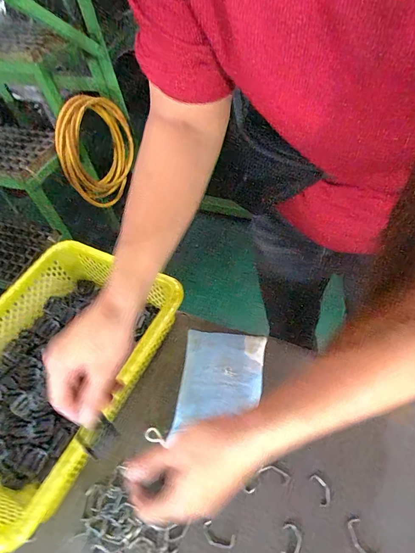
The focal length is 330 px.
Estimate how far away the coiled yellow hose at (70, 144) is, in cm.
125.7
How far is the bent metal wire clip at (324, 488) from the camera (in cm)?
38.9
